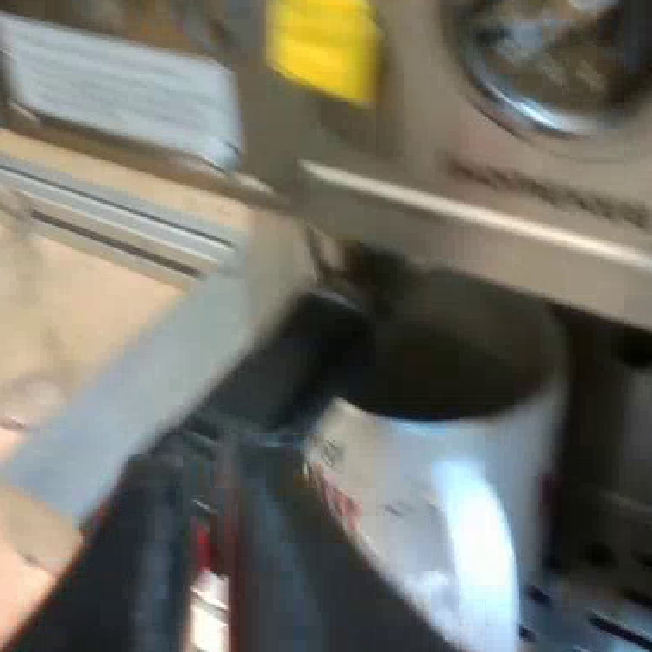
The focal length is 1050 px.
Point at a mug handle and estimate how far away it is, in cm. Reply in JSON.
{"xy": [487, 585], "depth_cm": 26.8}
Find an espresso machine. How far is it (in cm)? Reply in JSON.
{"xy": [452, 64], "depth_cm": 19.7}
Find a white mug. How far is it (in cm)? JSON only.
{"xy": [430, 457], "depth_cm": 29.6}
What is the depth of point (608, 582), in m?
0.359
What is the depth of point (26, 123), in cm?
28.2
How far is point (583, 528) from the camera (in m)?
0.377
